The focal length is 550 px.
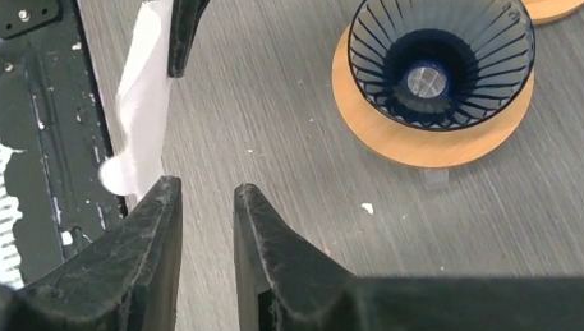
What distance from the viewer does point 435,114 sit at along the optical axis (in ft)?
1.149

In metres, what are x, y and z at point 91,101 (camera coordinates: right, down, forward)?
(-0.184, -0.058, 0.485)

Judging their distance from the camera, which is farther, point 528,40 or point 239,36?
point 239,36

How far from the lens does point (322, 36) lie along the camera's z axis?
470mm

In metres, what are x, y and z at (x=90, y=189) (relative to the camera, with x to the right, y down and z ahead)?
(-0.178, 0.022, 0.472)

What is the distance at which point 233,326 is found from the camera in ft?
1.450

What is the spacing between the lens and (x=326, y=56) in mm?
467

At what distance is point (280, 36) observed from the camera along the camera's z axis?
474 mm

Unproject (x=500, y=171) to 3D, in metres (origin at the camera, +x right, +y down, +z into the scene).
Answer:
(0.153, 0.004, 0.437)

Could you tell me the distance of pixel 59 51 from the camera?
497mm

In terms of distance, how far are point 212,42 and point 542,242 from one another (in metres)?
0.301

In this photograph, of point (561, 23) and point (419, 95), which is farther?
point (561, 23)

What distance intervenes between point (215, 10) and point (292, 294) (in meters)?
0.442

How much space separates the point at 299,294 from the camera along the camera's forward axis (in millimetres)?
78

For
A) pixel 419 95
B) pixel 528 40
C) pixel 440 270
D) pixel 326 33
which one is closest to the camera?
pixel 528 40

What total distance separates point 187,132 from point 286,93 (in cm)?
9.2

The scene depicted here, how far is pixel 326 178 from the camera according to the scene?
0.451m

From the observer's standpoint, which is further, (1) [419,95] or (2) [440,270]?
(2) [440,270]

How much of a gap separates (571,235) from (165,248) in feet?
1.274

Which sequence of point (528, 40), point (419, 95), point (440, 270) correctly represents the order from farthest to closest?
point (440, 270)
point (419, 95)
point (528, 40)

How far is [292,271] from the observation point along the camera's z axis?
0.284 feet

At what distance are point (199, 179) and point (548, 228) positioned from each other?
265 millimetres

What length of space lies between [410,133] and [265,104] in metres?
0.157
